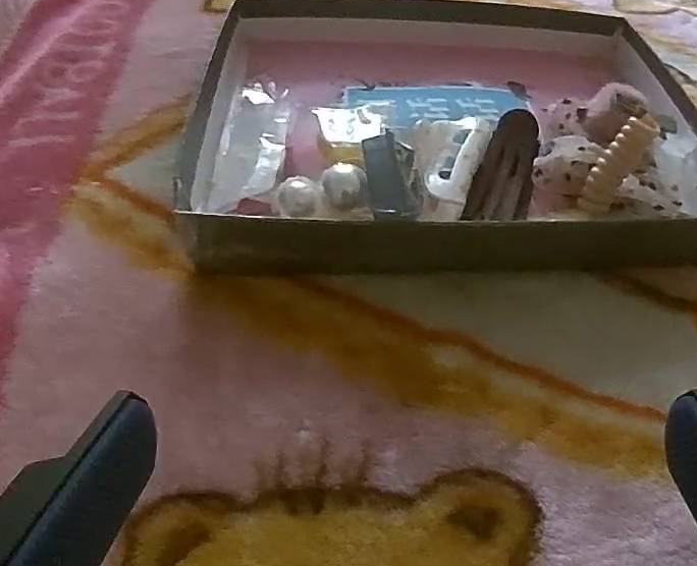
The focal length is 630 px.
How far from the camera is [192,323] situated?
0.277 meters

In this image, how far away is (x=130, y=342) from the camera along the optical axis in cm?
26.8

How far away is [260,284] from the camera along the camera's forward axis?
0.293 m

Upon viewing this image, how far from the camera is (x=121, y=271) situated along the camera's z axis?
0.296m

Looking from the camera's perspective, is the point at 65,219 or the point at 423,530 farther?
the point at 65,219

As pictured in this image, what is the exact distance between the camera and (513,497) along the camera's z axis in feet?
0.731

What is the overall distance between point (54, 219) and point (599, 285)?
292 mm

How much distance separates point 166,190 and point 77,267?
67mm

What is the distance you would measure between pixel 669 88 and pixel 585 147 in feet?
0.408

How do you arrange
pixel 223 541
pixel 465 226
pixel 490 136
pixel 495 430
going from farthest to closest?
pixel 490 136, pixel 465 226, pixel 495 430, pixel 223 541

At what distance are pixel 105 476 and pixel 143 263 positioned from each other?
218 mm

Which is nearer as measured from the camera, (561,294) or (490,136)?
(561,294)

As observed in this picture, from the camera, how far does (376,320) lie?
0.281 metres

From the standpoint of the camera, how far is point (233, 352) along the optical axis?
26.7 centimetres

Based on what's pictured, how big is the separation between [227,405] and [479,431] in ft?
0.333

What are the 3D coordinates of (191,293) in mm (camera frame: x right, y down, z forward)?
(-74, 6, 288)

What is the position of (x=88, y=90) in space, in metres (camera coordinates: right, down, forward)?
(-0.184, -0.130, 0.397)

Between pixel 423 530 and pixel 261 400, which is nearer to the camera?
pixel 423 530

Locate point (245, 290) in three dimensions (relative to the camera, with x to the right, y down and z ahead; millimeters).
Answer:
(-48, 4, 291)

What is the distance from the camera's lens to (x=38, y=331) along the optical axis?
26.9 cm

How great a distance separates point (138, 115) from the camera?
1.238ft

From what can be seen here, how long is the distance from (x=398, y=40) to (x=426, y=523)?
1.127ft

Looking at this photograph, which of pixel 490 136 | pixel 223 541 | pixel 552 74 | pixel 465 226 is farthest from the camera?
pixel 552 74
